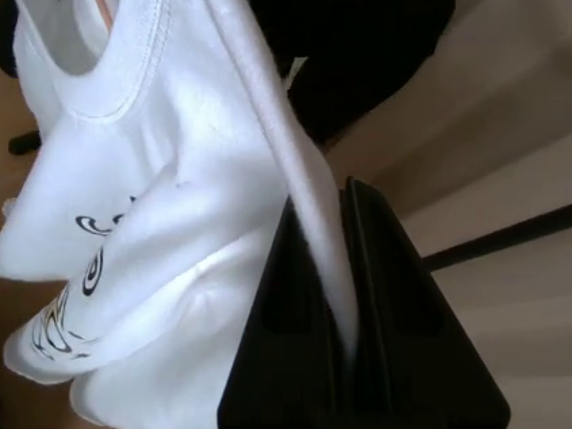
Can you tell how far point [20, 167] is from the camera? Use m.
I'd say 1.194 meters.
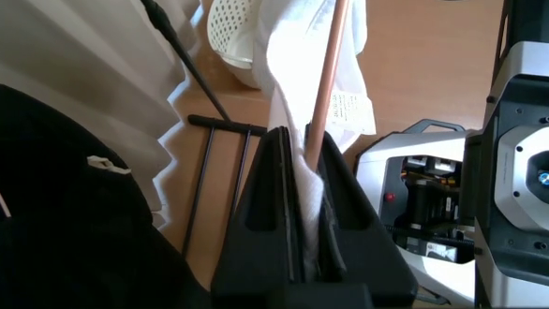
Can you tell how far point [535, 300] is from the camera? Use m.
I'd say 0.377 meters.
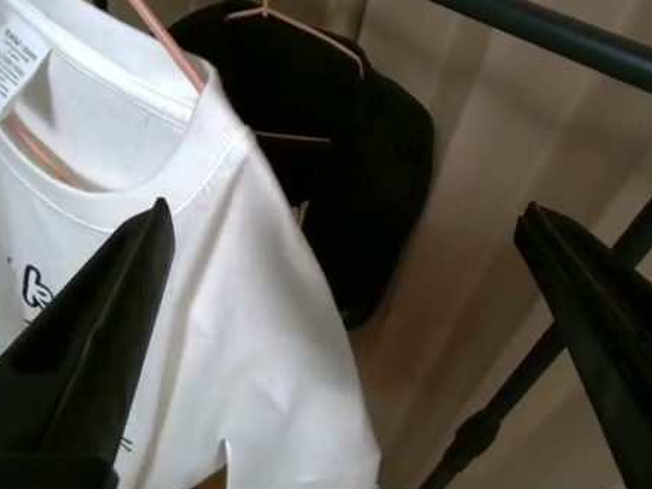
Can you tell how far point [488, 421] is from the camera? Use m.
I'd say 0.457 meters.
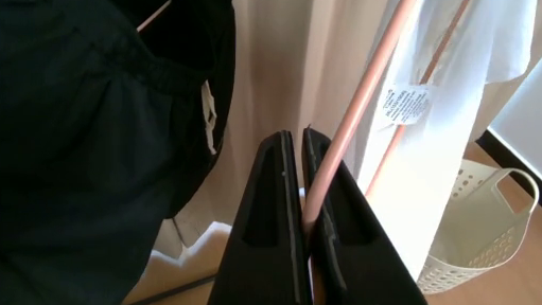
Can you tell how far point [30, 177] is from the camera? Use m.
I'd say 0.280 meters.
